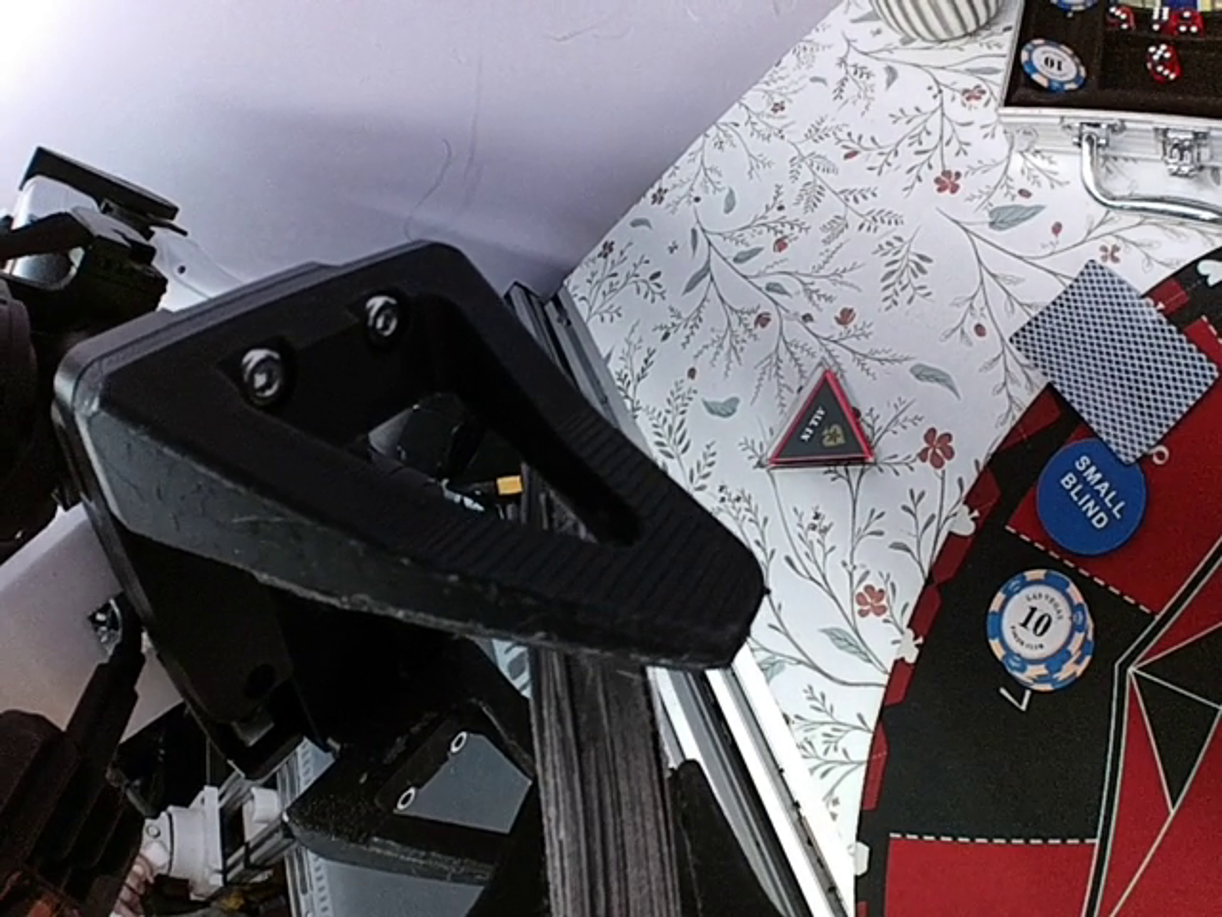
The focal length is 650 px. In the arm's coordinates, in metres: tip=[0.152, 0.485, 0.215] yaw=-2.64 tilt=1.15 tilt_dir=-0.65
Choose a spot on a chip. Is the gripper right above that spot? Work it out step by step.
Chip: pixel (1037, 625)
Where the gripper would land: (954, 764)
Gap right in the image ≈ 0.047 m
Gap up in the image ≈ 0.044 m
Image right, in the arm's axes = (cos(yaw), sin(yaw)) = (cos(-2.64), sin(-2.64)) = (-0.877, -0.481)
Image up, in the arm's axes = (-sin(yaw), cos(yaw)) = (0.481, -0.877)
Move = gap right · image right + gap up · image up = 0.047 · (-0.877, -0.481) + 0.044 · (0.481, -0.877) = (-0.020, -0.061) m
New position = tip + move = (0.152, 0.485) + (-0.020, -0.061) = (0.132, 0.424) m
Length of the move = √((-0.020)² + (-0.061)²) = 0.064 m
Lined up (within 0.02 m)? 0.064 ≥ 0.02, so no
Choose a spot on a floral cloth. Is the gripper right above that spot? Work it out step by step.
Floral cloth: pixel (854, 224)
Where the gripper would land: (954, 764)
Gap right in the image ≈ 0.020 m, after correcting for the viewing angle (in raw pixels, the point is left of the landing spot)
Gap up in the image ≈ 0.297 m
Image right, in the arm's axes = (cos(yaw), sin(yaw)) = (cos(-2.64), sin(-2.64)) = (-0.877, -0.481)
Image up, in the arm's axes = (-sin(yaw), cos(yaw)) = (0.481, -0.877)
Move = gap right · image right + gap up · image up = 0.020 · (-0.877, -0.481) + 0.297 · (0.481, -0.877) = (0.125, -0.270) m
New position = tip + move = (0.152, 0.485) + (0.125, -0.270) = (0.277, 0.215) m
Length of the move = √(0.125² + (-0.270)²) = 0.298 m
Lined up (within 0.02 m)? 0.298 ≥ 0.02, so no
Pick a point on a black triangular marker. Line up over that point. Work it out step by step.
Black triangular marker: pixel (825, 434)
Where the gripper would land: (954, 764)
Gap right in the image ≈ -0.031 m
Gap up in the image ≈ 0.168 m
Image right, in the arm's axes = (cos(yaw), sin(yaw)) = (cos(-2.64), sin(-2.64)) = (-0.877, -0.481)
Image up, in the arm's axes = (-sin(yaw), cos(yaw)) = (0.481, -0.877)
Move = gap right · image right + gap up · image up = -0.031 · (-0.877, -0.481) + 0.168 · (0.481, -0.877) = (0.108, -0.132) m
New position = tip + move = (0.152, 0.485) + (0.108, -0.132) = (0.260, 0.353) m
Length of the move = √(0.108² + (-0.132)²) = 0.171 m
Lined up to begin with (within 0.02 m)? 0.171 ≥ 0.02, so no
